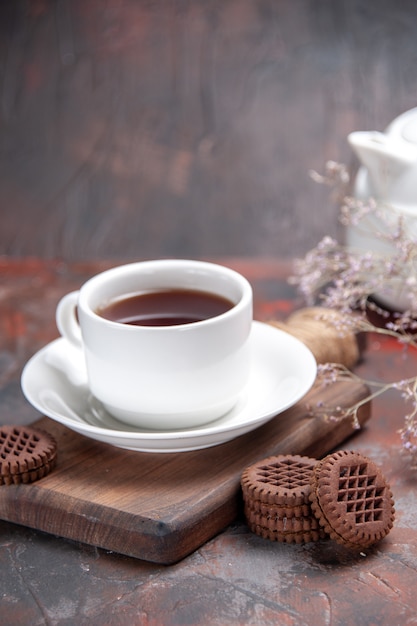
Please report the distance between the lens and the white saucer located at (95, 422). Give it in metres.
0.717
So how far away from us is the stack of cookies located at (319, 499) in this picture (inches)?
25.2
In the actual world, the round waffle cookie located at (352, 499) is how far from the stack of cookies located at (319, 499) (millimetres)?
18
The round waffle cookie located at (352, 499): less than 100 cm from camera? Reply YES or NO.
YES
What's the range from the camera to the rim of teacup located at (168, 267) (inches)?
29.6
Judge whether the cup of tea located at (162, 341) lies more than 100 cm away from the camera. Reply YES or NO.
NO
